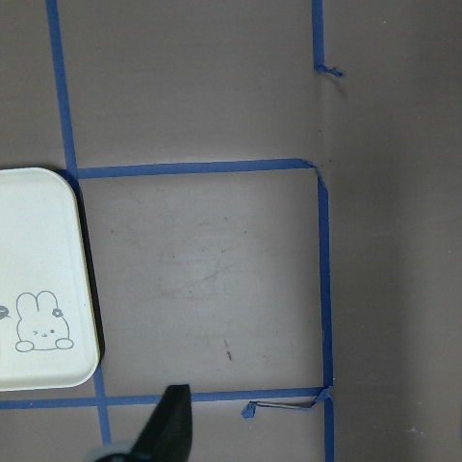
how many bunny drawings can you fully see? there's one bunny drawing fully in view.
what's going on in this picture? a grey surface is marked out with blue tape lines, with a pale tray with a bunny drawing at the left edge and a dark blurry shape at the bottom.
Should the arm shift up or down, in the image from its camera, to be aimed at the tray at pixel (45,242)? up
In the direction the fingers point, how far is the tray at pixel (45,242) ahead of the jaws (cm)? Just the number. 27.9
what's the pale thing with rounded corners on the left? it looks like a shallow tray, partly out of view.
